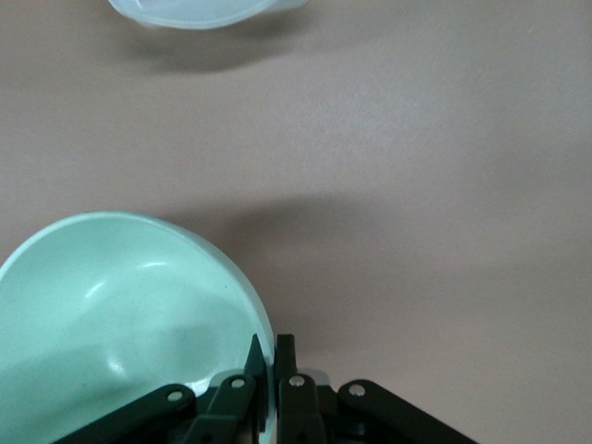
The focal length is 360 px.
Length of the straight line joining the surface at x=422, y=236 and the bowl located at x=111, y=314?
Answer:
0.187 m
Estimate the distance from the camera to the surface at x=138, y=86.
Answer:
0.219 m
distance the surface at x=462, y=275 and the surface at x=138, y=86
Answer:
0.238 m
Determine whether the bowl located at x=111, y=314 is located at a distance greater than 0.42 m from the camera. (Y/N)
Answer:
N
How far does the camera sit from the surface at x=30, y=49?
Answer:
0.217 m
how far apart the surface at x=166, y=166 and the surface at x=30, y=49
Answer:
0.107 m
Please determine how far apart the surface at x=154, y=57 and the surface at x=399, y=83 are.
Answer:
0.151 m
